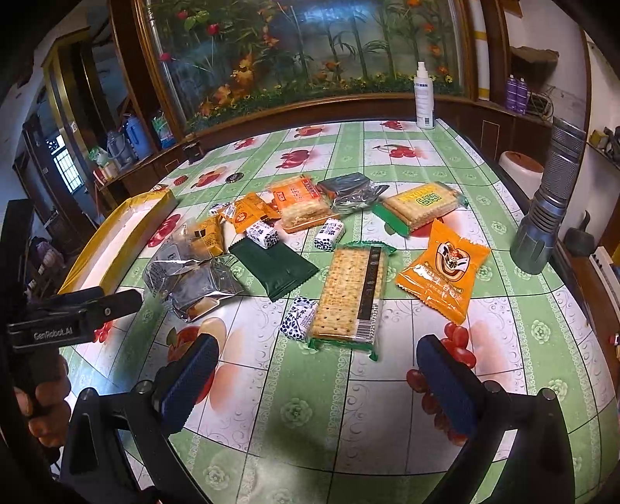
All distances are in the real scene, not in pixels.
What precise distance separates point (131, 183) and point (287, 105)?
1.267m

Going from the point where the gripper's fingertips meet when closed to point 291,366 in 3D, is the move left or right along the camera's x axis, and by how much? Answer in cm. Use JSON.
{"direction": "left", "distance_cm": 1.9}

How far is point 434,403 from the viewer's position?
0.125m

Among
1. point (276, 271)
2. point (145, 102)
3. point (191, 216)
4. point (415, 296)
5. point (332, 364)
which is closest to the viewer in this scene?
point (332, 364)

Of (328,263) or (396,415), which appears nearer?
(396,415)

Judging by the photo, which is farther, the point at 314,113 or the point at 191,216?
the point at 314,113

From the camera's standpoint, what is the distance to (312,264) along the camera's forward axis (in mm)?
226

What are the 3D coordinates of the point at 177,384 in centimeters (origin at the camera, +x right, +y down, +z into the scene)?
(-4.9, 4.1, 6.7)

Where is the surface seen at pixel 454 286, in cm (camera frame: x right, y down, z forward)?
(10.9, 1.6, 16.6)

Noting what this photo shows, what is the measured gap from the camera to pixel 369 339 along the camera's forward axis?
149 mm

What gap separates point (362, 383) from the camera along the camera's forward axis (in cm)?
14.7

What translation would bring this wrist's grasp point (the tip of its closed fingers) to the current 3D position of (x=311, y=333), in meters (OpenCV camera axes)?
(-0.004, 0.010, 0.035)

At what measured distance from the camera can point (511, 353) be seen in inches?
5.05

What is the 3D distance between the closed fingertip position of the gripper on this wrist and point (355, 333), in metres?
0.037

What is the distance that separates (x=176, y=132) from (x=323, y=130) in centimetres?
126.2

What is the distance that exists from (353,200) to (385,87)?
1156mm

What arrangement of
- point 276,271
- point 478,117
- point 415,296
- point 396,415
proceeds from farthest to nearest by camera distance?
point 478,117, point 276,271, point 415,296, point 396,415

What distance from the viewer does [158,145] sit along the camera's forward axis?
1243mm

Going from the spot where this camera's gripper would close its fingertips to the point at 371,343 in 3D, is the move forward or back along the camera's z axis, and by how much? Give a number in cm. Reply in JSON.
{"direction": "forward", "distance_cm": 1.9}

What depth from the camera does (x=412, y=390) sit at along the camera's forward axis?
13.5cm

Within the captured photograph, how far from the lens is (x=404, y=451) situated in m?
0.108

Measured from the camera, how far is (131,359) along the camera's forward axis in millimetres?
188

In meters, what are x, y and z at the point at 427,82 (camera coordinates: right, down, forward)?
(0.248, -0.412, 0.370)

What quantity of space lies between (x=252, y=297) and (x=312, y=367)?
9.1 centimetres

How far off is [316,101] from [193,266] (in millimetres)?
1188

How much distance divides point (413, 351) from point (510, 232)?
7.55 inches

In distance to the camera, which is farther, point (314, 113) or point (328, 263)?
point (314, 113)
